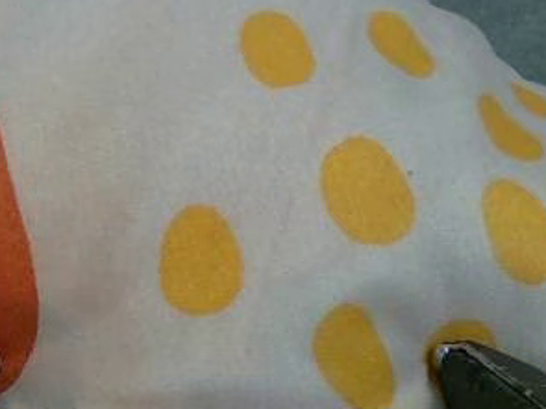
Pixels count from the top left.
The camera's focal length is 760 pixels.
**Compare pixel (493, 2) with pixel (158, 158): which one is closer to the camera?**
Pixel (158, 158)

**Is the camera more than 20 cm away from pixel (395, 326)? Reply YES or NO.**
NO

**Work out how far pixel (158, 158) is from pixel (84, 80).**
1.6 cm

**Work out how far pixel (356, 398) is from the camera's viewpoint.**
10.1 cm

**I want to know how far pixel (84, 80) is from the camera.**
10.7 cm

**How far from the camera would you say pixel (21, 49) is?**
10.7 cm

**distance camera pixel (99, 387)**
9.5 cm

